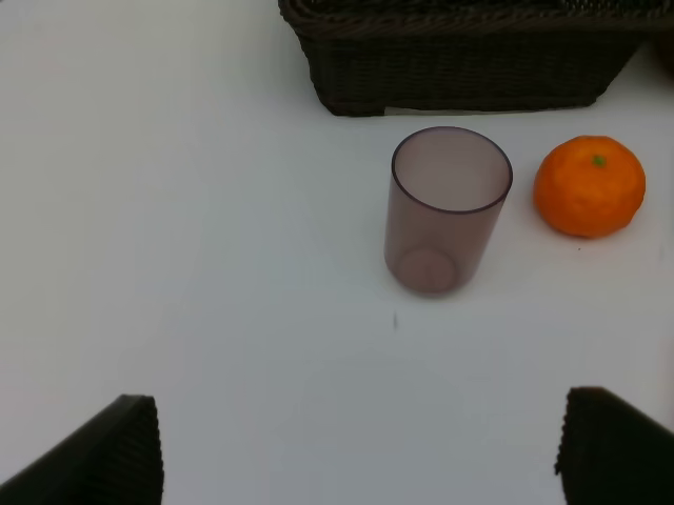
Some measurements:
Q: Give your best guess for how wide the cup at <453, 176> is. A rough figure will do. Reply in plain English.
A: From the image, the width of the cup at <453, 176> is estimated at 0.06 m.
